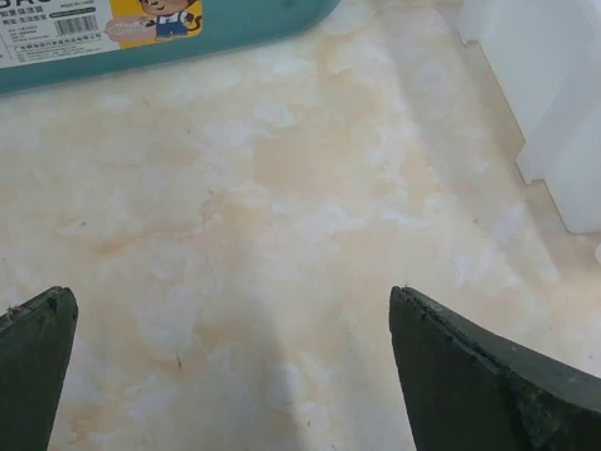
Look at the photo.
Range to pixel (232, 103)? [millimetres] Around 271 mm
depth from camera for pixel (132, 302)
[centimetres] Around 21.2 cm
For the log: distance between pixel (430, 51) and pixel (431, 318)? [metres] Around 0.211 m
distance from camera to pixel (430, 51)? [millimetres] Around 297 mm
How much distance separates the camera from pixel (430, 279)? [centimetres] Around 22.7 cm
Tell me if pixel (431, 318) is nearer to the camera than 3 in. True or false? False
